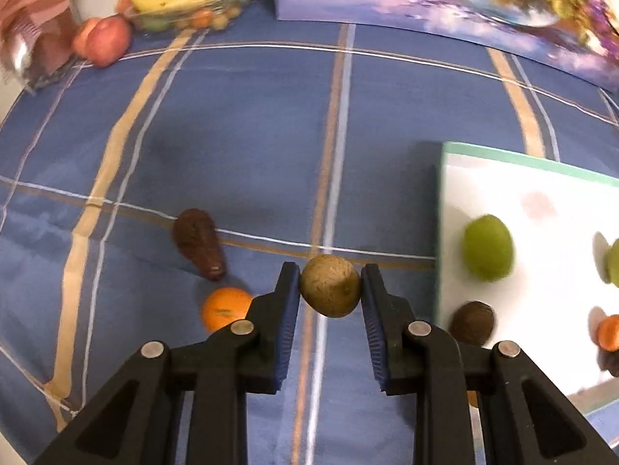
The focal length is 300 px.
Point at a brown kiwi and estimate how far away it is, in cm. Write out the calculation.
Position in the image: (330, 285)
Edges: (330, 254), (330, 318)
Size in the image = 318 − 254 = 64 px
Real size ≈ 2.5 cm
Distance = focal length × real size ÷ size in the image = 300 × 2.5 ÷ 64 = 11.7 cm
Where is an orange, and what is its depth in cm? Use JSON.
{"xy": [225, 306], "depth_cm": 17.4}
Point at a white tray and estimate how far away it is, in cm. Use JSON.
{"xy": [540, 171], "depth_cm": 23.5}
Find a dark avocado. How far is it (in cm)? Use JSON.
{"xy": [198, 242], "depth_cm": 19.8}
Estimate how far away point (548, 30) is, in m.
0.294
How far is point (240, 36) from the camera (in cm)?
33.9
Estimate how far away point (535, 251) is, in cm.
21.4
